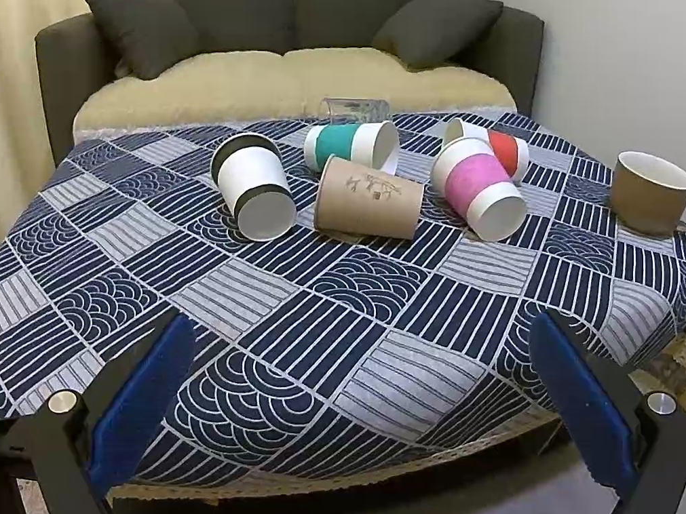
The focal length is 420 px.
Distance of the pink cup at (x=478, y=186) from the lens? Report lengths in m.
Approximately 0.370 m.
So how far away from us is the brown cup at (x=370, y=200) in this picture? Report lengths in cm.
Depth: 35.0 cm.
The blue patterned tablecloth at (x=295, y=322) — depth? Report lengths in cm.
Somewhere near 27.9 cm.
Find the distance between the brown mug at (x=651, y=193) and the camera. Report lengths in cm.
About 36.7 cm.
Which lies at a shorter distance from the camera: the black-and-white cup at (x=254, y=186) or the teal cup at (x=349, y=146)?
It looks like the black-and-white cup is nearer.
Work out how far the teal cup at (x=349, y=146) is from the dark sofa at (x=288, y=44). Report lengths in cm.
About 107.0 cm, straight-line.
